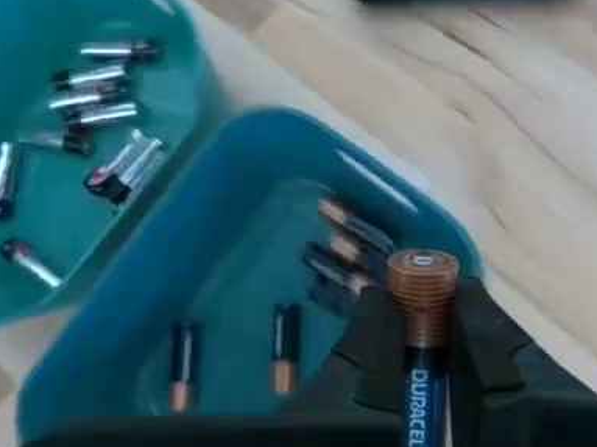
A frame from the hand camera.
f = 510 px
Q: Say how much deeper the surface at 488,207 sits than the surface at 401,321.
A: 196 millimeters
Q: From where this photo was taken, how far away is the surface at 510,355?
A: 69 millimeters
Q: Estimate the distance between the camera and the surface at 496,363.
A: 68 millimeters
